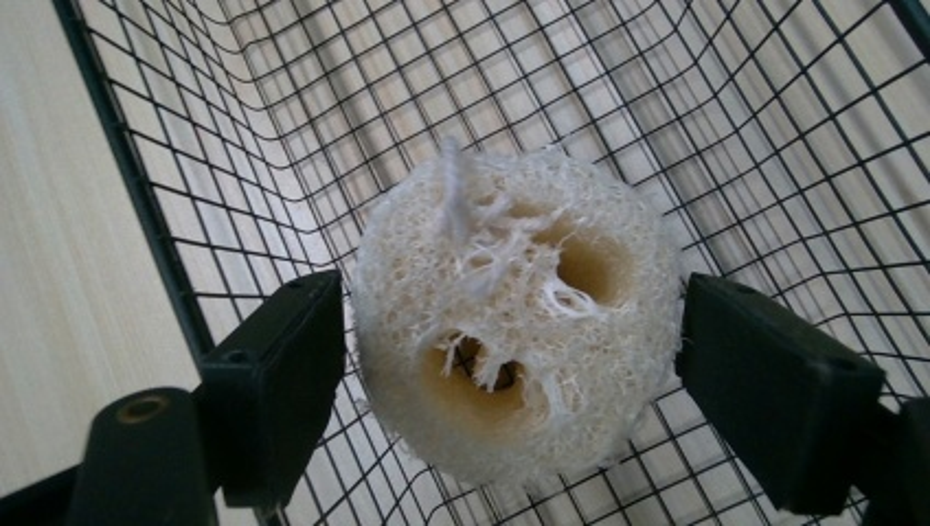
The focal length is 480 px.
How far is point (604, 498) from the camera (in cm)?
15.5
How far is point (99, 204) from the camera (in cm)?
18.8
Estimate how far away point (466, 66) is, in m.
0.172
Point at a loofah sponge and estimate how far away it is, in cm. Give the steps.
Pixel: (514, 279)
Endpoints: (515, 158), (515, 483)
Span in pixels = 483 − 158 = 325 px
Physical span ≈ 5.7 cm
Distance = focal length × physical span ÷ span in pixels = 480 × 5.7 ÷ 325 = 8.4 cm
